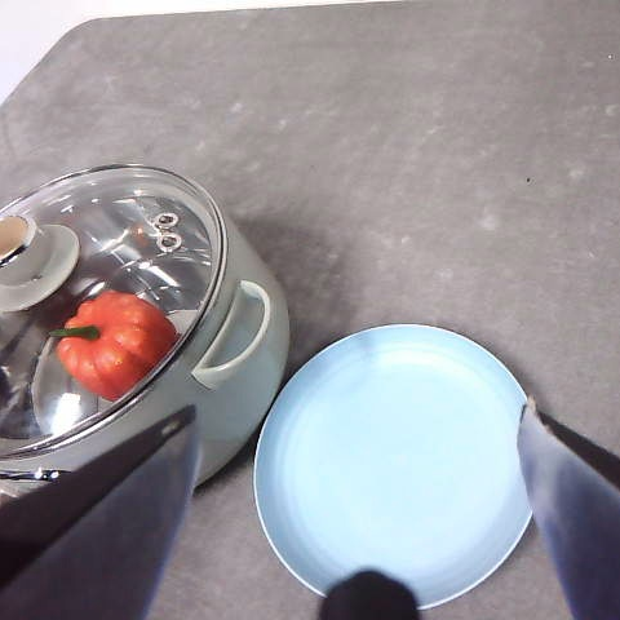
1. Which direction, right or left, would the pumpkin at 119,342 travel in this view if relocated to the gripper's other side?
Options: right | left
right
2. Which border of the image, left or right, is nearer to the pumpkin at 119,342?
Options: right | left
left
